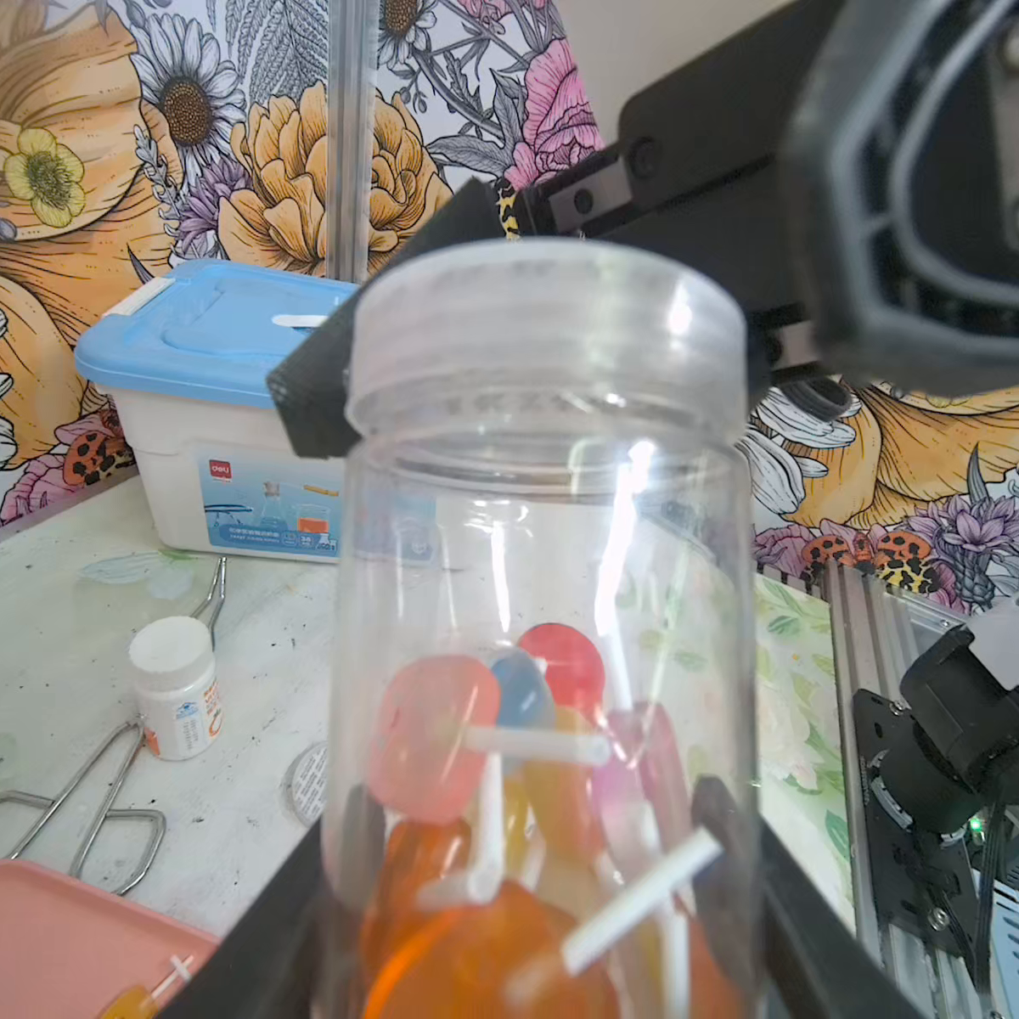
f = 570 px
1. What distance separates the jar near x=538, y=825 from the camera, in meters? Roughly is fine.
I'd estimate 0.06 meters.
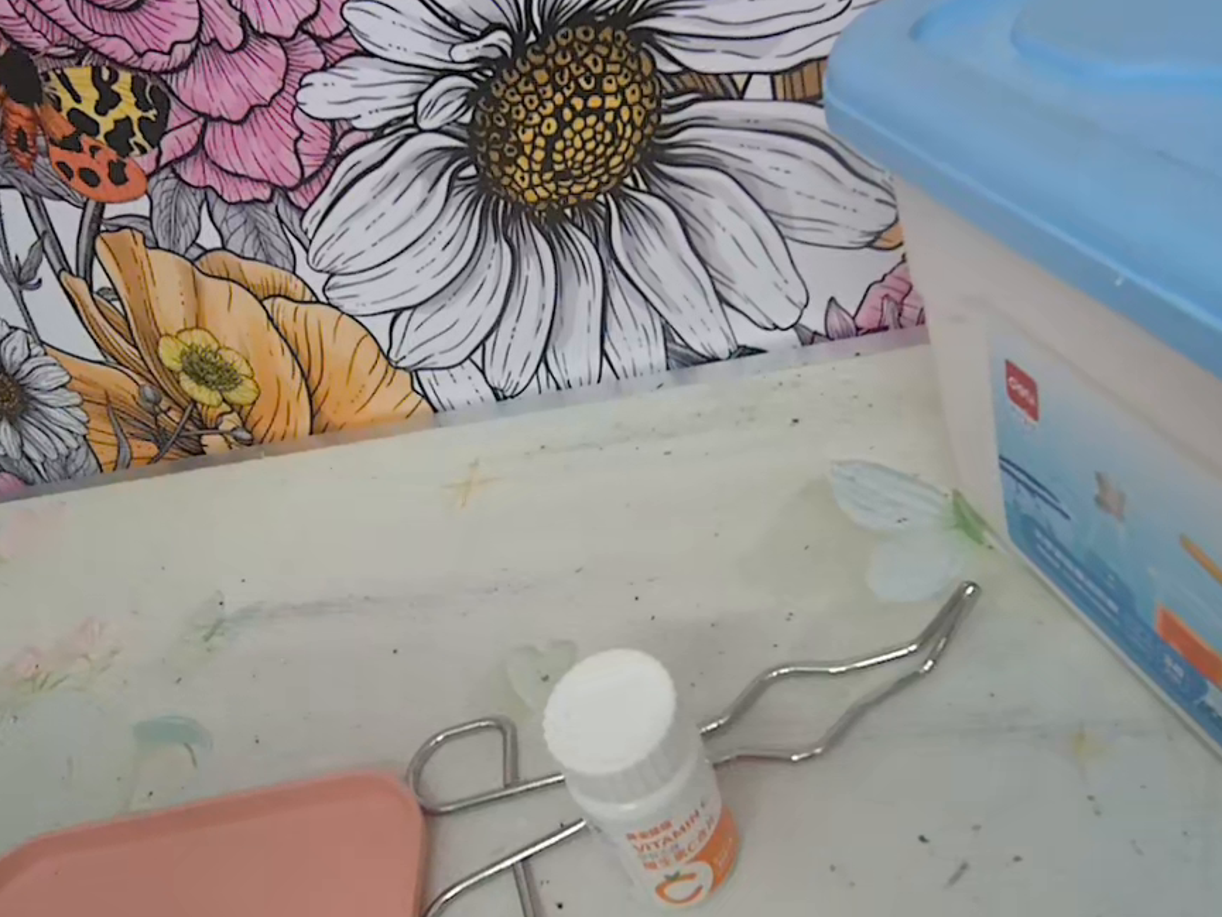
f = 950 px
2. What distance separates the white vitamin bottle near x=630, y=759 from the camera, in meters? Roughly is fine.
I'd estimate 0.27 meters.
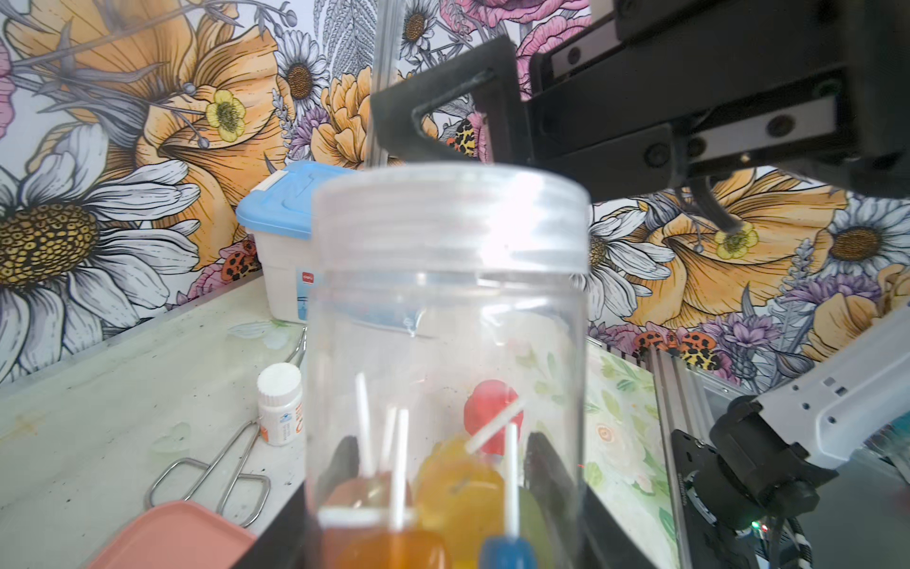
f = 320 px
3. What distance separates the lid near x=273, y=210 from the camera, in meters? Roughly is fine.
I'd estimate 0.42 meters.
